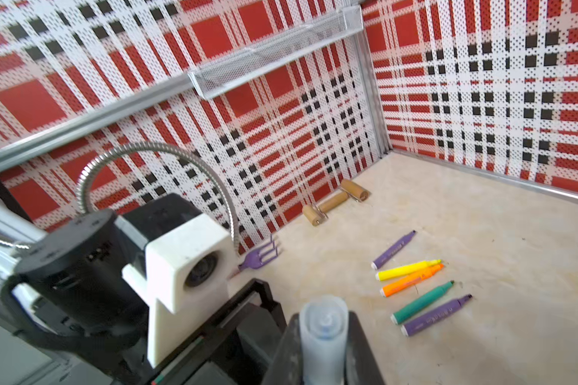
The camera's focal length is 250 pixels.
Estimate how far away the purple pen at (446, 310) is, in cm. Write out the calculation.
Actual size ≈ 12.2 cm
Edge pixels: (402, 332), (471, 298)
Size in pixels = √((471 - 402)² + (332 - 298)²) = 77 px
Distance = focal length · actual size / size in pixels = 250 · 12.2 / 77 = 39.6 cm
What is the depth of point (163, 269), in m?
0.10
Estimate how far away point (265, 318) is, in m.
0.16
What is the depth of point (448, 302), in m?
0.41
